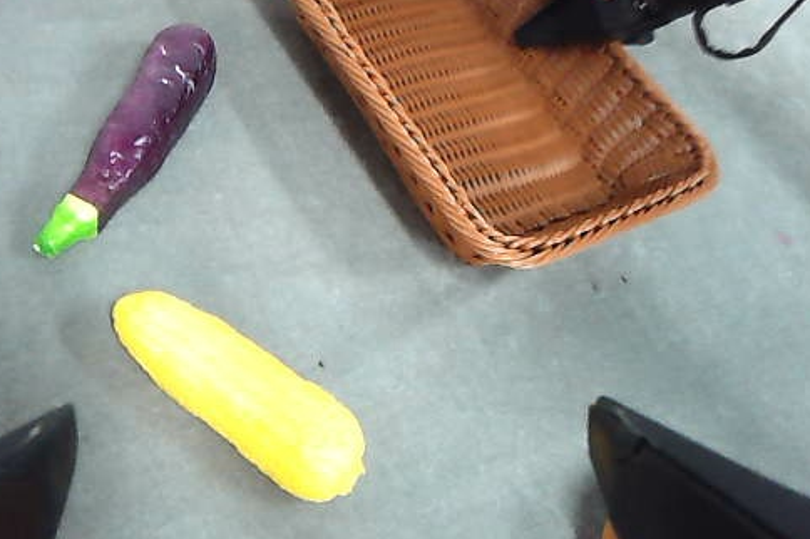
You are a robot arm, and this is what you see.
Q: After the wrist spins the camera 180 degrees about its viewing axis, where does the eggplant appear, left or right? Return JSON.
A: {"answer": "right"}
Q: Of the left or right border of the picture, which does the eggplant sit away from? Return JSON.
A: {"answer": "right"}
